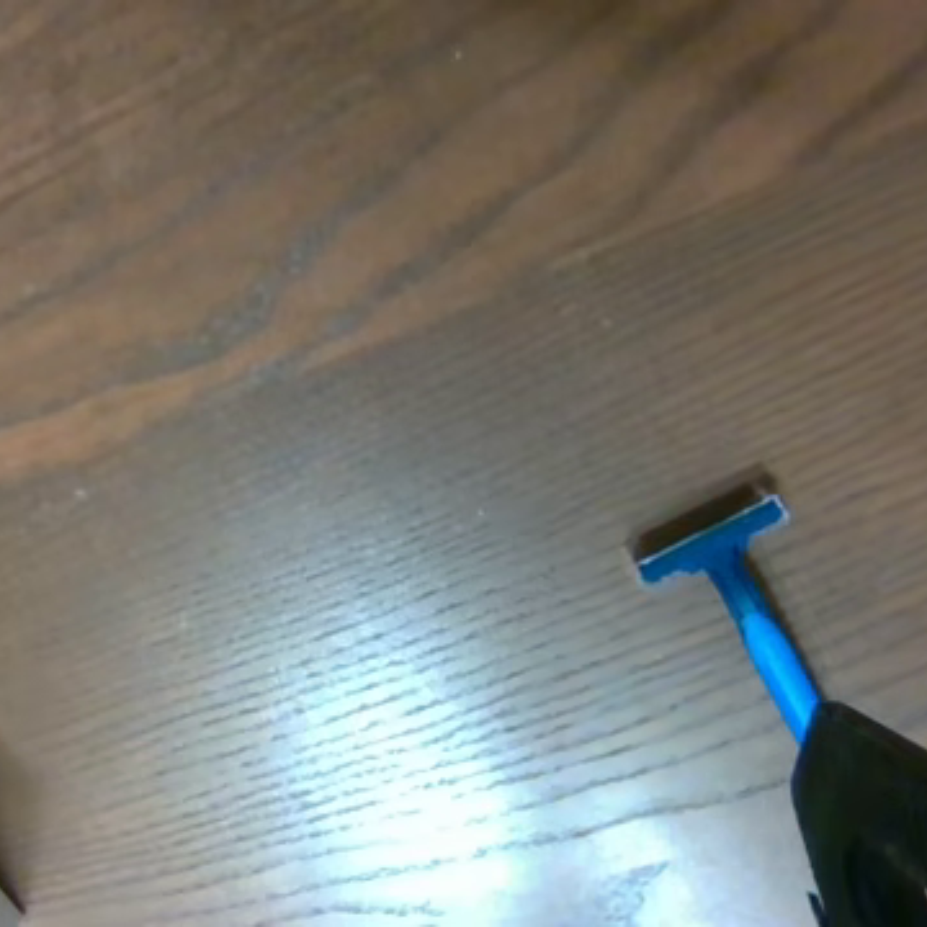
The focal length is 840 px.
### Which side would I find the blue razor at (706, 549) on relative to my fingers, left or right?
Right

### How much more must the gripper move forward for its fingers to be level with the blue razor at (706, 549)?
12.6 centimeters

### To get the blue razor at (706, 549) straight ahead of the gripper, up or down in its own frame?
Down

